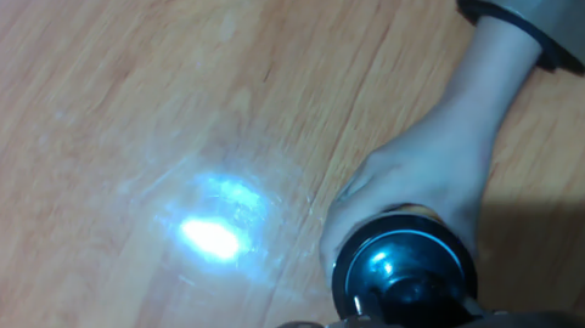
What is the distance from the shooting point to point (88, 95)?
0.38 meters

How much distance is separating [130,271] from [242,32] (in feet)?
0.57

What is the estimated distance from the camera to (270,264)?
1.177 feet

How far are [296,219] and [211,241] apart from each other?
0.06 meters

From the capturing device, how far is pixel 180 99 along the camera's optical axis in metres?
0.37

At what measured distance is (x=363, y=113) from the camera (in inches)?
14.39

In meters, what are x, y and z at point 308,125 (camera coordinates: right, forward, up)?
(0.011, 0.367, 0.026)

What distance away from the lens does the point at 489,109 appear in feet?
1.03

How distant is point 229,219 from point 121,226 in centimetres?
7.1

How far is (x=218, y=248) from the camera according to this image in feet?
1.19

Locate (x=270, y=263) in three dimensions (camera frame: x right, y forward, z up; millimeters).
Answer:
(-14, 359, -65)

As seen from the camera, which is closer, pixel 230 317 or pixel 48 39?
pixel 230 317

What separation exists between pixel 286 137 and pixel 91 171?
5.13 inches

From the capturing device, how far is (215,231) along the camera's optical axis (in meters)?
0.36

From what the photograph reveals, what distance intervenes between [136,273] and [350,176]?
0.15 meters

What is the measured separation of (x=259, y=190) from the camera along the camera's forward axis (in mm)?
364

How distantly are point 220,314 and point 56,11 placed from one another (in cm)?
23.1

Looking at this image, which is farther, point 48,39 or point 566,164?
point 48,39

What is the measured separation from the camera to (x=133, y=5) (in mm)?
382

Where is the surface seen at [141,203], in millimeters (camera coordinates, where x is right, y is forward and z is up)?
(-99, 368, -26)
